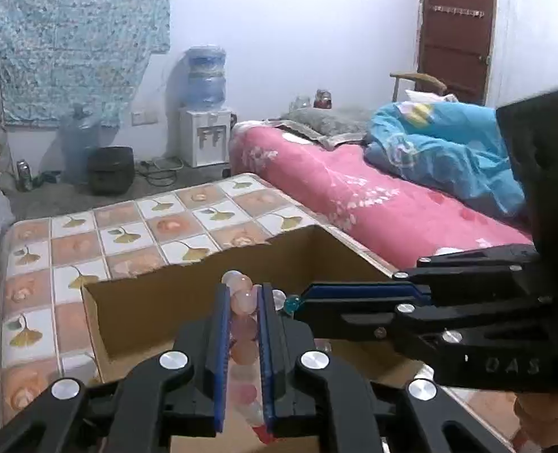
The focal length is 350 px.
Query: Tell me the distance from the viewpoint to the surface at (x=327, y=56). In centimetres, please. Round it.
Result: 244 cm
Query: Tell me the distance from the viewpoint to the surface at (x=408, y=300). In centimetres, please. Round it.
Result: 13 cm
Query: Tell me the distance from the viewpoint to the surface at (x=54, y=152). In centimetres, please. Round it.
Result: 177 cm
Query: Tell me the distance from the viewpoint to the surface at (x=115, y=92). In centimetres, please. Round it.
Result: 183 cm
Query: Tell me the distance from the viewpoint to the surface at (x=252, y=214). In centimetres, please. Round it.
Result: 68 cm
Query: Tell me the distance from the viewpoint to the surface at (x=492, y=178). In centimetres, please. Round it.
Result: 71 cm
